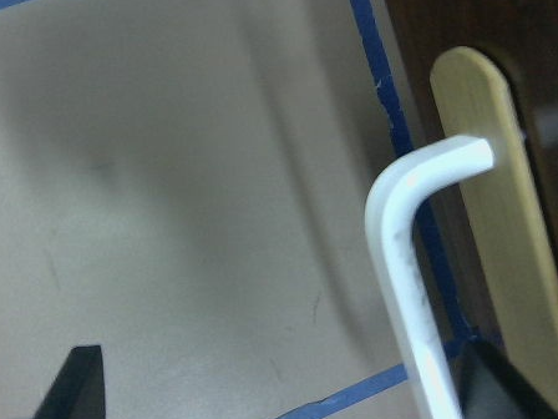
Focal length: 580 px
[request] What is the distance that the fingertips are from the white handle, in centimetres? Digits only.
[reply] 7.7
